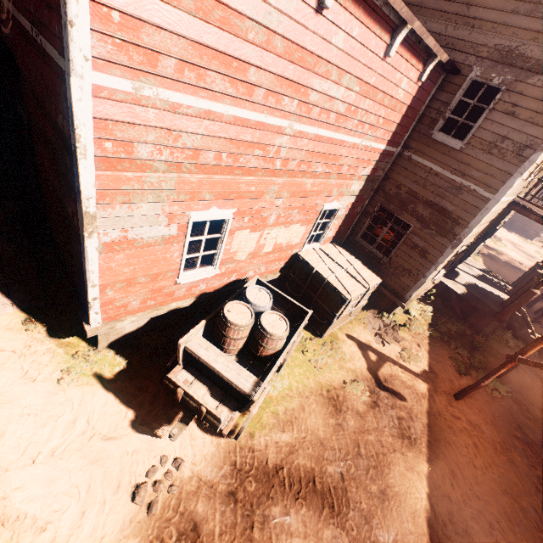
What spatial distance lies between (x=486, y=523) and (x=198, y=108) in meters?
9.58

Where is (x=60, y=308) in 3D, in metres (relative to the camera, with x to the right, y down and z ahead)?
(-4.67, 0.82, 6.02)

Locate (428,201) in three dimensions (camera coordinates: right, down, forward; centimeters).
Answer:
(477, -212, 823)

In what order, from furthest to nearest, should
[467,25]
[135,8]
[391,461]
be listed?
[467,25]
[391,461]
[135,8]

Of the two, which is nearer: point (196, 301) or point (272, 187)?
point (272, 187)

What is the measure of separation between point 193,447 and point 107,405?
5.81 feet

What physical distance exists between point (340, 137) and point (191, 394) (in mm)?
5837

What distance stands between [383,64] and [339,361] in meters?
7.09

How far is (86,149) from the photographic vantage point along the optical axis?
313cm

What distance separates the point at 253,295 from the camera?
18.6 feet

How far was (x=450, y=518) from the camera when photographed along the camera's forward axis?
558cm

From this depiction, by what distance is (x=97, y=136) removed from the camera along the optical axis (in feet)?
10.3

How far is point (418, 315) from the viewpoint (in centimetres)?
1111

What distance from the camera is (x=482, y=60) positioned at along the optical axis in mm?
6770

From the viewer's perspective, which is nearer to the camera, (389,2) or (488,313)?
(389,2)

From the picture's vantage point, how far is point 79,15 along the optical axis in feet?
8.01

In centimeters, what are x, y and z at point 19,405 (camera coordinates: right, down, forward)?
(-426, 227, 458)

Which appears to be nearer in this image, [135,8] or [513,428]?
[135,8]

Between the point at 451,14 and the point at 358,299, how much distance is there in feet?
25.7

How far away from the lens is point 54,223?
5660 millimetres

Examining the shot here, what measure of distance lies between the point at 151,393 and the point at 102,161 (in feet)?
14.3

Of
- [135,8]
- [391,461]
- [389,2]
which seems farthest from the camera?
[391,461]

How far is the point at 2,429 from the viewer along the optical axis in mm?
4301
